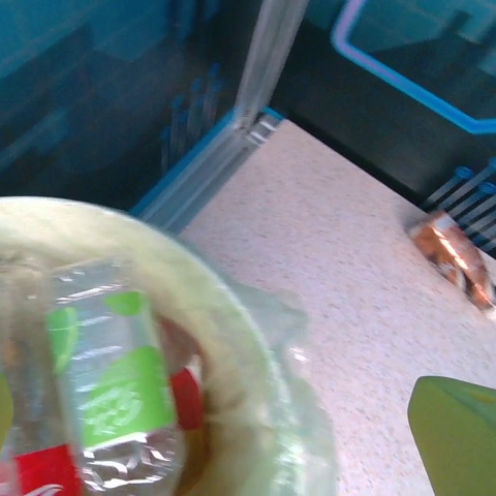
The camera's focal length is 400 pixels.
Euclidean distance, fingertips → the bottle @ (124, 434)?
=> 130 mm
